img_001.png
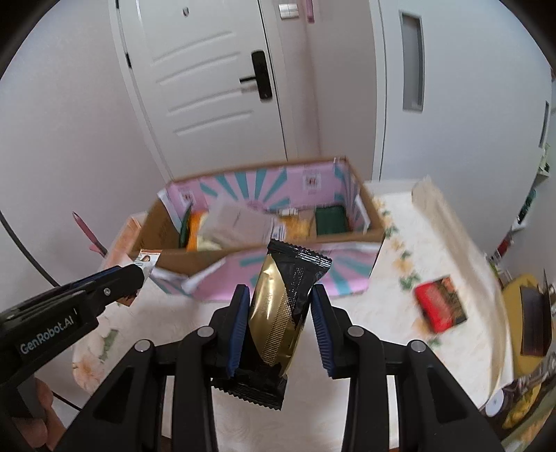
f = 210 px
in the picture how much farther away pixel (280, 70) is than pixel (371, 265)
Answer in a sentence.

The camera's distance to pixel (280, 70) is greater than its distance to pixel (371, 265) by 57.3 cm.

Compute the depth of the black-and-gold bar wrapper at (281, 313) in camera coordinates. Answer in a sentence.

Along the camera's viewing axis, the black-and-gold bar wrapper at (281, 313) is 10.4 cm out.

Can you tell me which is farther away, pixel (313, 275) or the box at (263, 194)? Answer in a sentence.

When pixel (313, 275) and the box at (263, 194) are compared by camera distance, the farther is the box at (263, 194).

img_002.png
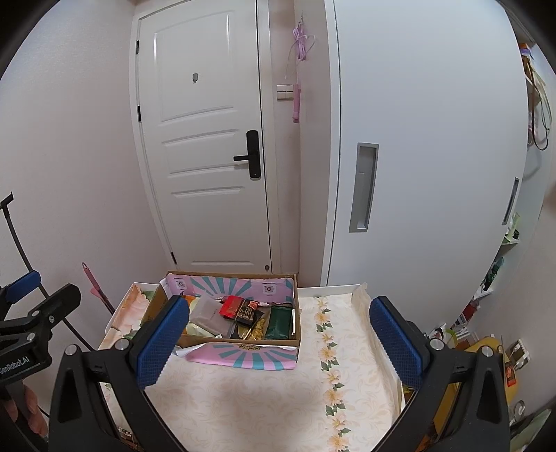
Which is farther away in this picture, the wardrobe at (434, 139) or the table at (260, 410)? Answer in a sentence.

Of the wardrobe at (434, 139) and the table at (260, 410), the more remote from the camera is the wardrobe.

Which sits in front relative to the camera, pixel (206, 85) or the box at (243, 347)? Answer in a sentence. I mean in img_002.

Depth-wise, of pixel (206, 85) and the box at (243, 347), the nearer is the box at (243, 347).

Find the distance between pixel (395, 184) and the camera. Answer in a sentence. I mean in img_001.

Seen from the camera, pixel (395, 184) lies at a depth of 35.9 cm.

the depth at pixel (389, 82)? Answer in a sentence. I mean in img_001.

From the look of it, pixel (389, 82) is 24.7 cm from the camera.

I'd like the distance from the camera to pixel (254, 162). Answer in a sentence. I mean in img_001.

The distance between the lens and pixel (254, 162) is 119.8 cm.

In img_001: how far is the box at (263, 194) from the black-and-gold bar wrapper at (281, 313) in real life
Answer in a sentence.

The distance separating the black-and-gold bar wrapper at (281, 313) and the box at (263, 194) is roughly 27.6 cm.

